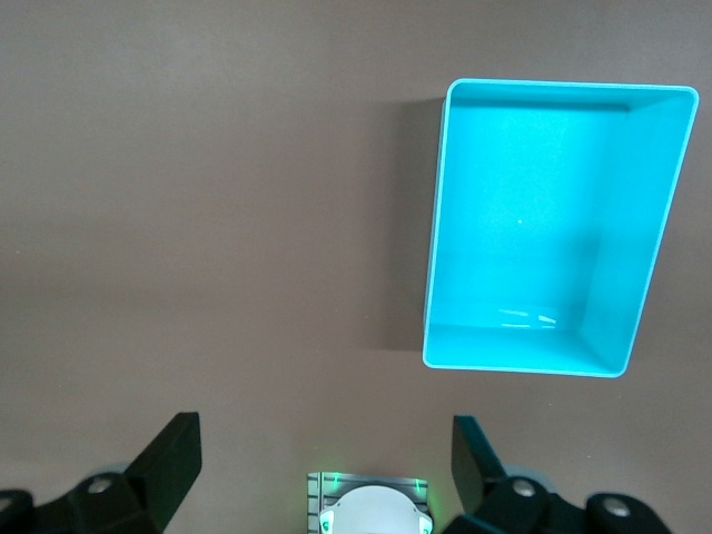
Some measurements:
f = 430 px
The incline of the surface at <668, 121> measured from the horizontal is 89 deg.
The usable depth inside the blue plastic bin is 10.8 cm.
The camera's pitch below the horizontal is 72 deg.
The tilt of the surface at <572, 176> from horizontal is 1 deg.
